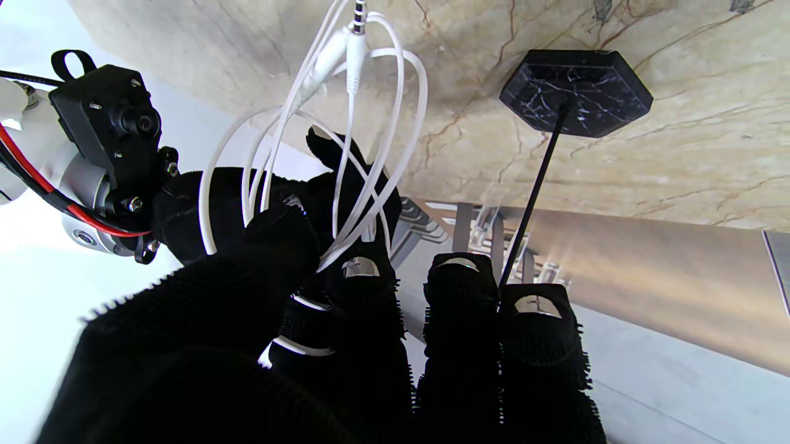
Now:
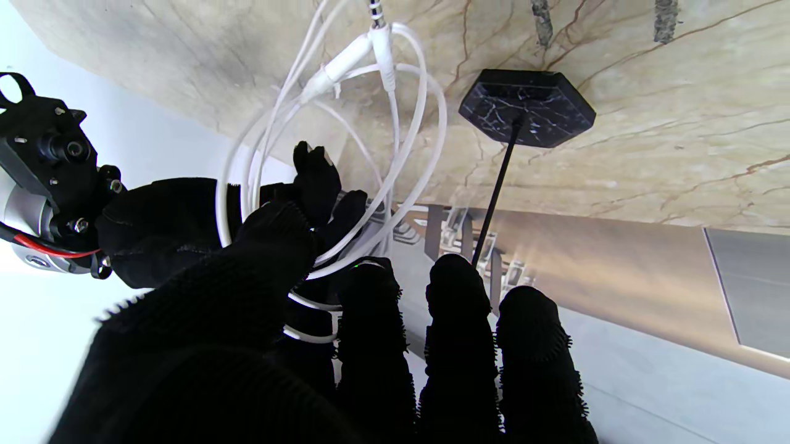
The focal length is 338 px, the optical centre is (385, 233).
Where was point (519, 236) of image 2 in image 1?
[554, 237]
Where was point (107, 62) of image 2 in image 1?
[150, 55]
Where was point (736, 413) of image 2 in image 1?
out of view
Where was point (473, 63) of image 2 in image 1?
[519, 43]
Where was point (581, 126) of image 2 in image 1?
[635, 112]
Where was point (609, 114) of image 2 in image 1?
[668, 99]
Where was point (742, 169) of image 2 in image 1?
out of view
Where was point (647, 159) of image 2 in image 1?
[707, 151]
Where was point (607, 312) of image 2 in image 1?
[650, 320]
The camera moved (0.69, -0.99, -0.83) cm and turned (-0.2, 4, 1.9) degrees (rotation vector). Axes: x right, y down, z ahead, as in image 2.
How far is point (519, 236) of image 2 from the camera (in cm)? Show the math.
Same point in image 1: (554, 237)
Lens distortion: small
With the camera's turn undone = (554, 237) rotated by (0.2, -4, -1.9) degrees = (525, 231)
Parallax in x = 525 - 519 = 6 px, too small to triangulate
Depth ≈ 57.6 cm
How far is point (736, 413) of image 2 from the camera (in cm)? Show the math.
Same point in image 1: out of view, so can't triangulate
Depth ≈ 33.9 cm
